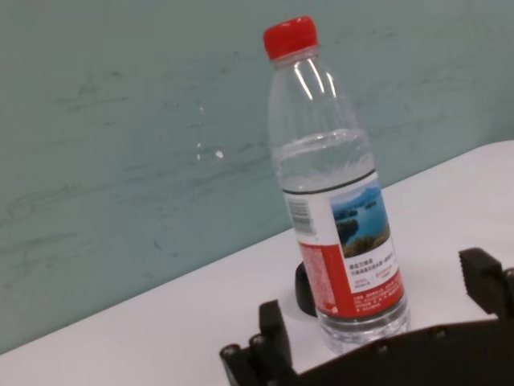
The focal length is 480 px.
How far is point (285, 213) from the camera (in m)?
0.633
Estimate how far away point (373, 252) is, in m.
0.303
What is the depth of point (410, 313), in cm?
37.2
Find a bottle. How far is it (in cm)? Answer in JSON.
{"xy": [337, 209], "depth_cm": 29.3}
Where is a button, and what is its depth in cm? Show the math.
Pixel: (301, 285)
Opposite edges: (297, 268), (308, 314)
Span in the image = sqrt((308 - 297)^2 + (314 - 268)^2) = 47 px
Physical span: about 4.1 cm
Distance = focal length * physical span / span in the image = 480 * 4.1 / 47 = 41.9 cm
